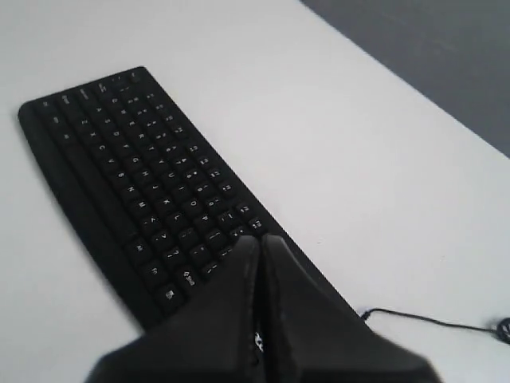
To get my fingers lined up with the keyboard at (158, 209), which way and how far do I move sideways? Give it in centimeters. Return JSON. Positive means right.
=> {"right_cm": -8.4}
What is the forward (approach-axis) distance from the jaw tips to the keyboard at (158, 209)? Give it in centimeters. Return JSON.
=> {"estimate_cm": 21.3}
